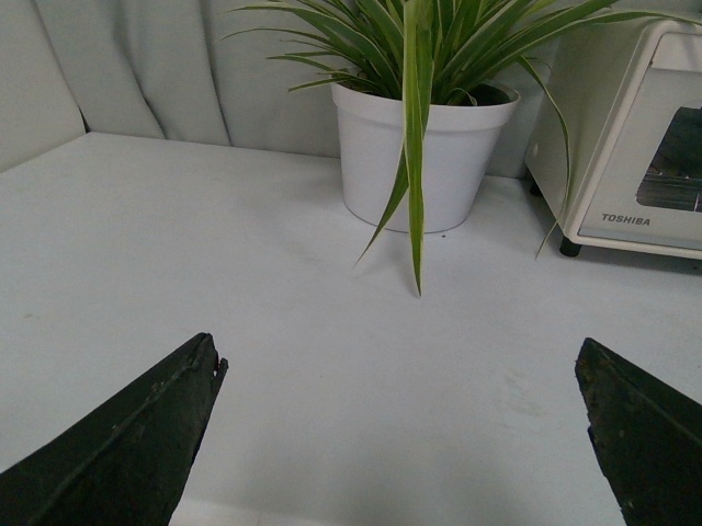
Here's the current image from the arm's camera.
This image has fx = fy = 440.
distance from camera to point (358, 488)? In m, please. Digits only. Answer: 0.220
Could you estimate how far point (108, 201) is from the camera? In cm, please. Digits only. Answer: 46.4
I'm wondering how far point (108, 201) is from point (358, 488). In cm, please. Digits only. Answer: 40.2
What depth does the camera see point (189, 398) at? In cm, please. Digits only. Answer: 8.4
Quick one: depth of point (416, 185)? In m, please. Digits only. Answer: 0.300
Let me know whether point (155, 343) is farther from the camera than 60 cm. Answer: No
